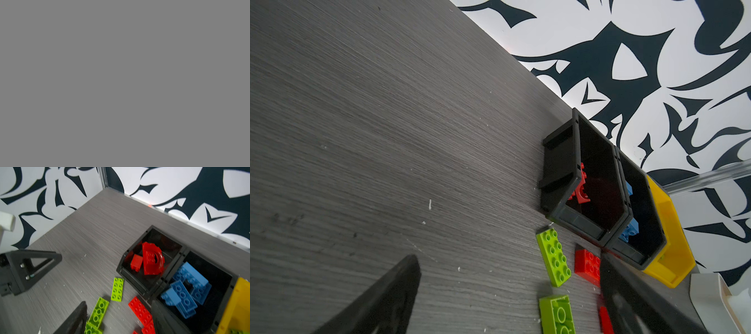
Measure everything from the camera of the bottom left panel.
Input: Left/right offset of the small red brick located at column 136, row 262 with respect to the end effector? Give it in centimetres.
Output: Right by 5.3cm.
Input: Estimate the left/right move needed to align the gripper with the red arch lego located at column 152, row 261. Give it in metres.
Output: Right by 0.100m.
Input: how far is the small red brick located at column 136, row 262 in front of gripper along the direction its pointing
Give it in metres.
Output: 0.198m.
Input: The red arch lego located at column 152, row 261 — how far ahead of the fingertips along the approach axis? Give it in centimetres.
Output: 19.0cm.
